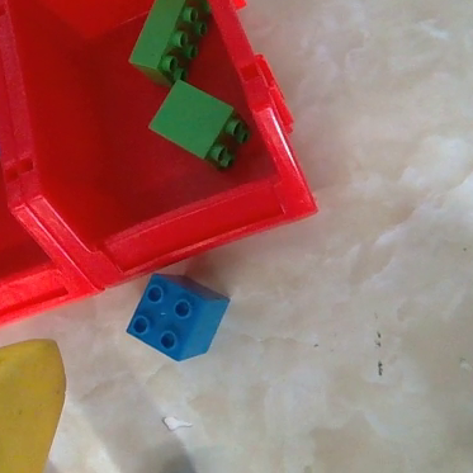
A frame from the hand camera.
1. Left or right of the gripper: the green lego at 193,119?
Left
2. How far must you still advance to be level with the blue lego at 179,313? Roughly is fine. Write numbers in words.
Twelve centimetres
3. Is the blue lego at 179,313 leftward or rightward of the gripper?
Left
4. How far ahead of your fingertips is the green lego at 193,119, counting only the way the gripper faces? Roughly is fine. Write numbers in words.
Eighteen centimetres
